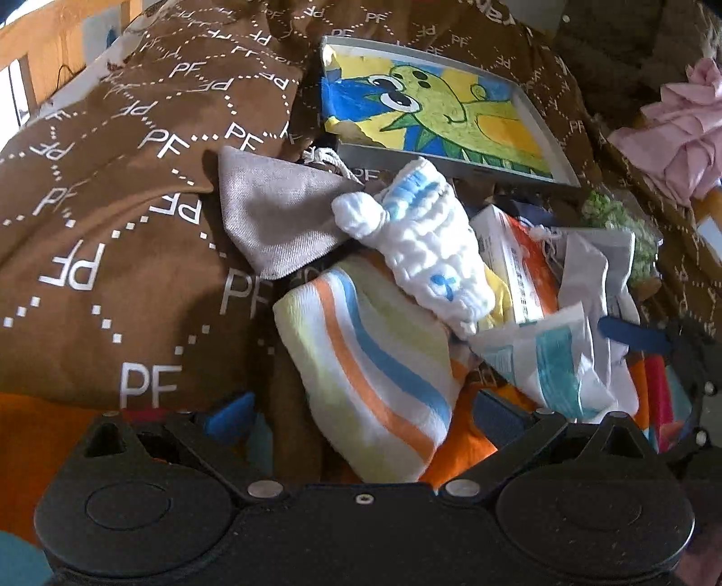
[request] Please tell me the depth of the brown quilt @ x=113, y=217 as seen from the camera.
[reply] 13.3 cm.
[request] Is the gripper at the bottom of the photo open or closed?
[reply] The gripper is open.
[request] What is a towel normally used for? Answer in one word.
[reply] Drying
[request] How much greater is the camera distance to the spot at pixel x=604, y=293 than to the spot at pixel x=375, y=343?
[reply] 5.2 cm.
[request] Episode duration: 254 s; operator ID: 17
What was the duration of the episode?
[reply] The episode lasted 254 s.
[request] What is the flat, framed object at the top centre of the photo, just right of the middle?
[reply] A cartoon picture
